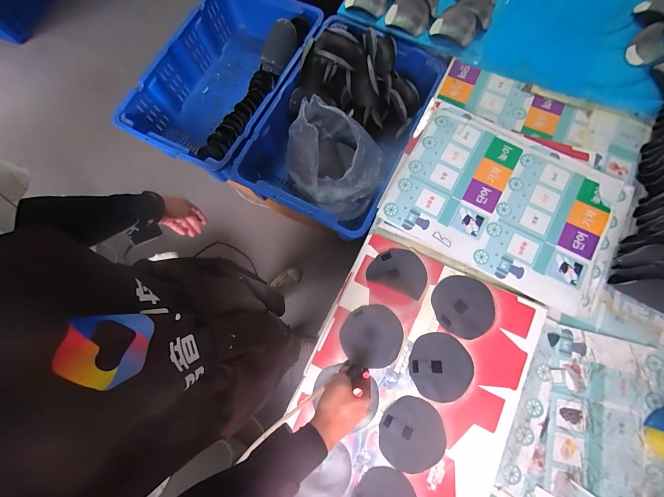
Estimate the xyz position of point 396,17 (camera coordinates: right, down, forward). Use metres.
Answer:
(0.222, -0.790, 0.976)

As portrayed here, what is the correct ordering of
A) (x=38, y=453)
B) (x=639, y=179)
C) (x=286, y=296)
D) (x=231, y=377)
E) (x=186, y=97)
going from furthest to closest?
(x=286, y=296), (x=186, y=97), (x=639, y=179), (x=231, y=377), (x=38, y=453)

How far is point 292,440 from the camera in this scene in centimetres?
42.3

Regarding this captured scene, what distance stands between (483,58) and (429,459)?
1.16 meters

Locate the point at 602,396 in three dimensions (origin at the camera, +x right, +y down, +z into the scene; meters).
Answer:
(0.632, 0.345, 0.667)

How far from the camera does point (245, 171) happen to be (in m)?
1.03

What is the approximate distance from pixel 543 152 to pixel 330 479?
1021 mm

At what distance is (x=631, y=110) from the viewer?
2.855 feet

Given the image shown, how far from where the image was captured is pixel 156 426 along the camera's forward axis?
0.27m

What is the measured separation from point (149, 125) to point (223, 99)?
294mm

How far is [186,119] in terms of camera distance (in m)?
1.12

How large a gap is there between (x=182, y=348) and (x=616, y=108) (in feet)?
4.26

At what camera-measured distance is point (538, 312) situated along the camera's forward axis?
2.309ft

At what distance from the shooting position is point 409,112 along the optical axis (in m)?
1.04

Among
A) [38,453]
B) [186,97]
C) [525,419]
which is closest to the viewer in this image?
[38,453]

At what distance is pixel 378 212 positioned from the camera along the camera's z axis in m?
0.78

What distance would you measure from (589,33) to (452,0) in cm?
46.3

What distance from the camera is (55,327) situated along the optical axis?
218mm

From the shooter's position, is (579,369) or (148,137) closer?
(579,369)

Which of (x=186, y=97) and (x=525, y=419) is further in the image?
(x=186, y=97)

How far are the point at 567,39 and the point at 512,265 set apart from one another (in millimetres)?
828

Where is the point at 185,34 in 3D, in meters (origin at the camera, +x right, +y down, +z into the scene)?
(-0.530, -0.775, 1.034)

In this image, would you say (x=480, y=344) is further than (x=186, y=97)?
No
